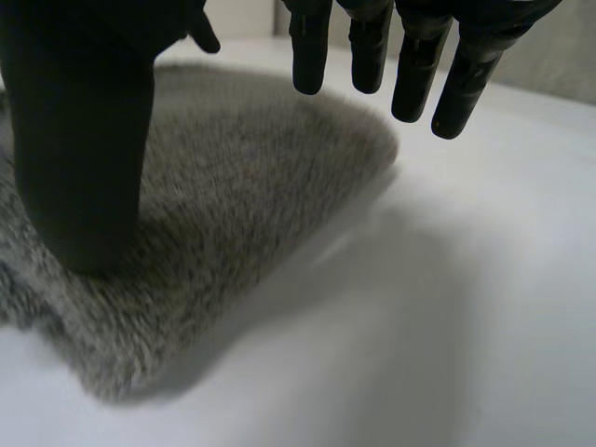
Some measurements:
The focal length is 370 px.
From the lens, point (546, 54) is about 51.0 cm away.
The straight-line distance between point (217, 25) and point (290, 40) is 16.0 cm.
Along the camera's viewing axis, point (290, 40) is 80.8 cm out.
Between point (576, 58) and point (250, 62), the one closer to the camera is point (576, 58).
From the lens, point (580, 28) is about 47.6 cm away.
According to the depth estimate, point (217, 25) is 74.7 cm from the camera.
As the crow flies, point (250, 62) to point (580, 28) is 46.3 cm.
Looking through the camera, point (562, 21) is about 48.6 cm away.
